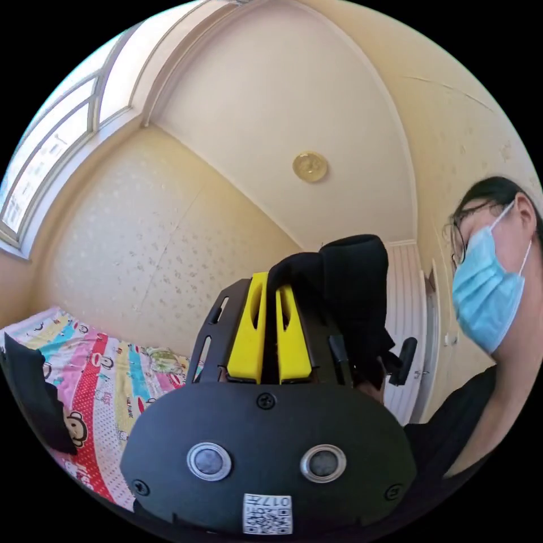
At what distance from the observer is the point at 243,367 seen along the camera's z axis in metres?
0.062

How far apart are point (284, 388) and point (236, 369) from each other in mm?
23

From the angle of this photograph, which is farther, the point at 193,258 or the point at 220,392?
the point at 193,258

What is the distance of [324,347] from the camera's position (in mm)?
70

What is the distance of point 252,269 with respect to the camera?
221.1cm

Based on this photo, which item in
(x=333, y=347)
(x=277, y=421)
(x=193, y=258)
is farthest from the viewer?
(x=193, y=258)

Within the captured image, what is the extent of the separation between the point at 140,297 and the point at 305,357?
177.7cm

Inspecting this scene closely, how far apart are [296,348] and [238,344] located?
0.088ft

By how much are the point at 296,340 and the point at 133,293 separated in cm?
177.5

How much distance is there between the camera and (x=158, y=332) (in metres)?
1.326

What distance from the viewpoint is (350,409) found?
0.138 ft

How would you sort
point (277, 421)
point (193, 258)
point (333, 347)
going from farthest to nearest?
point (193, 258), point (333, 347), point (277, 421)

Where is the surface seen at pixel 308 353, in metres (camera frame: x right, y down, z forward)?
(0.016, 0.035, 0.068)

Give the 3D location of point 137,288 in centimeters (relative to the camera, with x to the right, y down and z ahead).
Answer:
(-133.5, 11.1, 122.7)

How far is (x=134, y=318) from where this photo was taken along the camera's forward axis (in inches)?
45.96

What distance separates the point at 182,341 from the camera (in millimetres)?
1496

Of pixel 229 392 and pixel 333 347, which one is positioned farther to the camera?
pixel 333 347

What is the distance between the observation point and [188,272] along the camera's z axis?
164.9 centimetres

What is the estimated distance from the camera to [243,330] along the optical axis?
77 millimetres

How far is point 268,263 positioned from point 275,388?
94.24 inches

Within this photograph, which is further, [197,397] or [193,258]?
[193,258]

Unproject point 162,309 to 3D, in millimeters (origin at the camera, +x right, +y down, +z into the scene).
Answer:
(-1148, 332, 1397)

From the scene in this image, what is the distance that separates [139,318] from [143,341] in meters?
0.242
